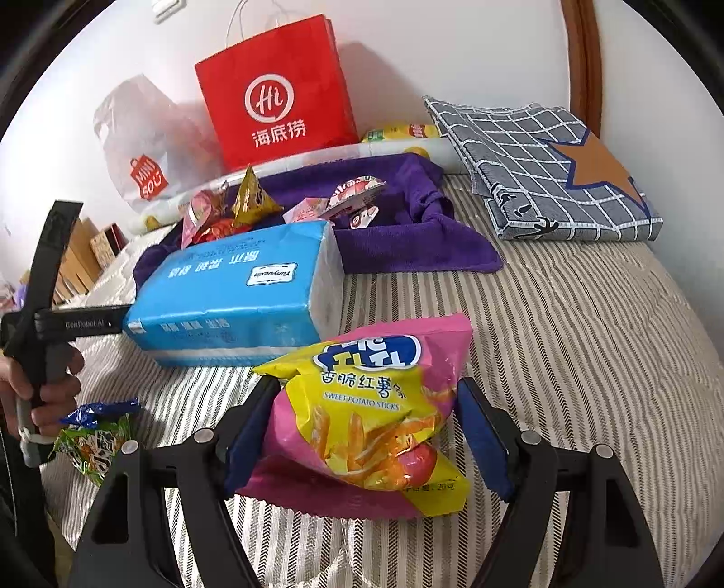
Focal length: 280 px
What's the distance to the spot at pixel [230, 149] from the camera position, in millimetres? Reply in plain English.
The distance between the lens and the spot at pixel [230, 149] is 385 millimetres.

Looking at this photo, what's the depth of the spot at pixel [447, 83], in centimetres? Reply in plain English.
The distance between the lens and the spot at pixel [447, 83] is 37.3 centimetres.

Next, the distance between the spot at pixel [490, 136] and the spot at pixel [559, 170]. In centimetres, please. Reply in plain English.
The real-world distance between the spot at pixel [490, 136] and the spot at pixel [559, 170] is approximately 10.9 centimetres.

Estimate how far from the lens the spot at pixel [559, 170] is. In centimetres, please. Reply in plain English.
The z-distance from the camera to the spot at pixel [559, 170] is 26.0 centimetres.

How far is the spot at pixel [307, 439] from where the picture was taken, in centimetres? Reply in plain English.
The distance between the lens and the spot at pixel [307, 439] is 8.1 centimetres.

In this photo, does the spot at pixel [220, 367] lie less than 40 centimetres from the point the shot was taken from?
Yes.

